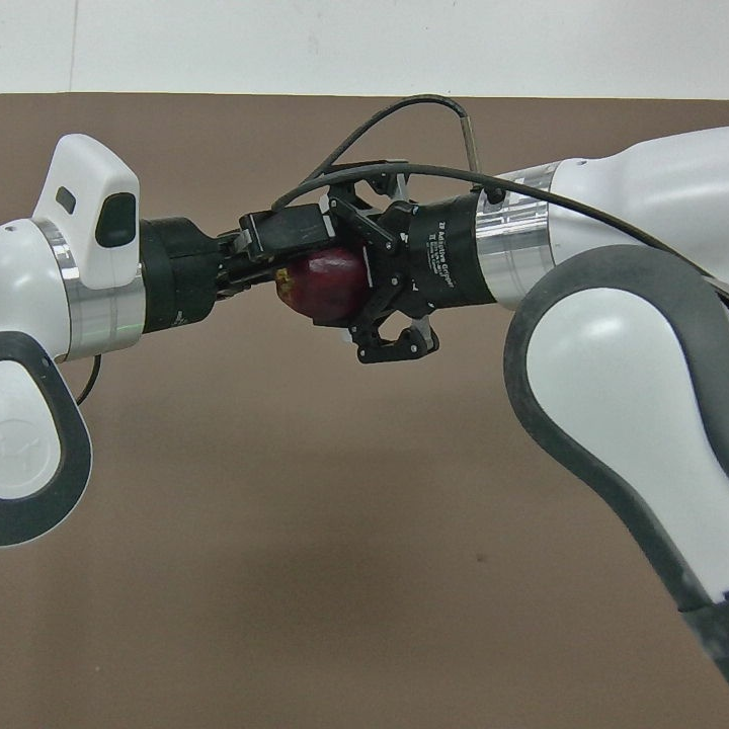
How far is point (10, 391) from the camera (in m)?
0.358
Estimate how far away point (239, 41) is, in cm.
94.2
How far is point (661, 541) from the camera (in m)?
0.285
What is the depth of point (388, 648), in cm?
83.0
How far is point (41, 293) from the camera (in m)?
0.388
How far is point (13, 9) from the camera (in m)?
0.949
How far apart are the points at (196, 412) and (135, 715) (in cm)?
36.3
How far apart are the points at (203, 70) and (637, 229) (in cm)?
74.8
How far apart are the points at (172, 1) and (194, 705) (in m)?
0.914
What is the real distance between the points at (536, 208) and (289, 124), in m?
0.609
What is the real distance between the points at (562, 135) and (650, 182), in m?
0.619
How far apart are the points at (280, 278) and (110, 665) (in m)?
0.570
